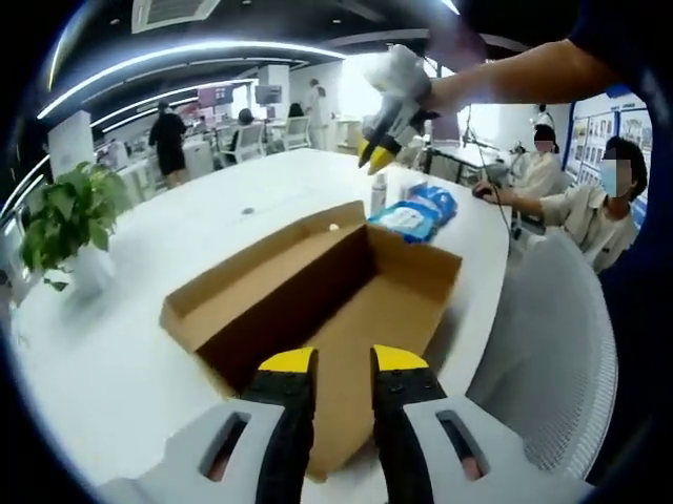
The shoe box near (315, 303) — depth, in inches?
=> 11
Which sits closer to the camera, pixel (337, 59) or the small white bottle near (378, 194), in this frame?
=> small white bottle near (378, 194)
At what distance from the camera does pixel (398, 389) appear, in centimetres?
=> 7
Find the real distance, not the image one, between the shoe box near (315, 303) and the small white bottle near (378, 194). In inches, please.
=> 12
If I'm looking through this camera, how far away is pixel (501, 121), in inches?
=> 111
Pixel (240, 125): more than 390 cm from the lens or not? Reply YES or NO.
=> NO
